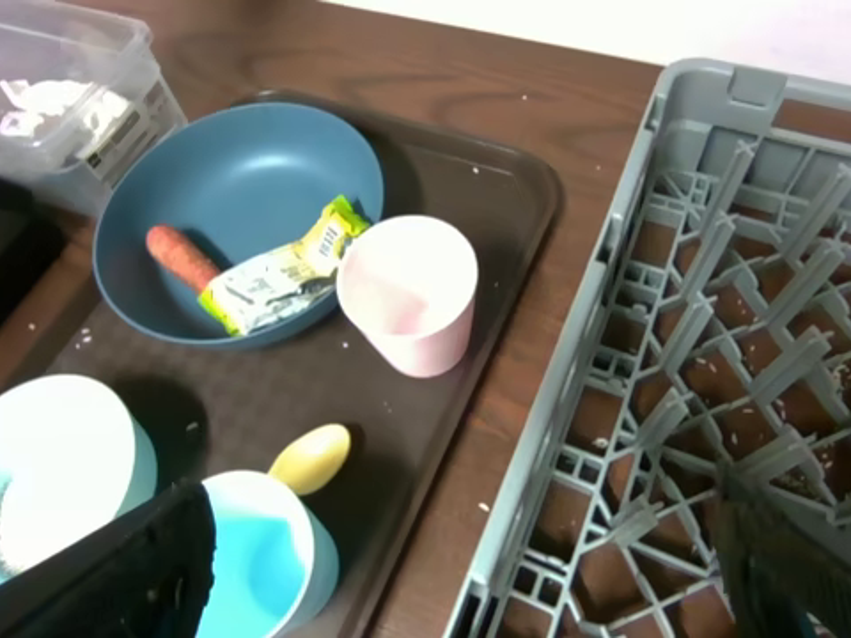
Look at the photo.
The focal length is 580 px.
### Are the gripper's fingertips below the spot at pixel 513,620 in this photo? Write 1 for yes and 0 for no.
0

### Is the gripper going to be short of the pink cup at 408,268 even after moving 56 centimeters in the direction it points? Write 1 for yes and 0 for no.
0

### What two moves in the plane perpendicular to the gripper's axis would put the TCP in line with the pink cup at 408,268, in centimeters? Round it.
Left: 3 centimeters, down: 5 centimeters

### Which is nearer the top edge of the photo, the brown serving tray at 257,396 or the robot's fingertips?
The brown serving tray at 257,396

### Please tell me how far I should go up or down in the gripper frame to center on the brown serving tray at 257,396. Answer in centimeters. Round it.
Down: 13 centimeters

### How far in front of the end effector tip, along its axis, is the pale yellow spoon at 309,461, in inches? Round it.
8 inches

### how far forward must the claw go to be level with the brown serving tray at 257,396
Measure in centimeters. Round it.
25 centimeters

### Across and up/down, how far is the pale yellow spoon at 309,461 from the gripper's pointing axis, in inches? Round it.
Left: 3 inches, down: 6 inches

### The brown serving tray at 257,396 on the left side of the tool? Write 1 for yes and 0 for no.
1

